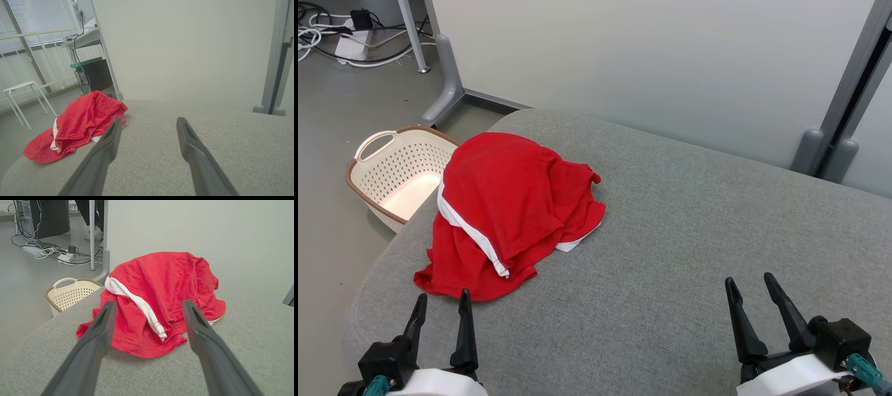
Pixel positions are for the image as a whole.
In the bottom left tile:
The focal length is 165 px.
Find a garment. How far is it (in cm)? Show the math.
Position in the image: (160, 275)
Edges: (129, 260), (186, 342)
Span in the image = √((186 - 129)² + (342 - 260)²) = 100 px
Physical span ≈ 17.2 cm
Depth = focal length · physical span / span in the image = 165 · 17.2 / 100 = 28.4 cm
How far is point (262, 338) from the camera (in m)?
0.280
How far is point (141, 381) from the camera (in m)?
0.197
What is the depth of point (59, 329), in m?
0.265
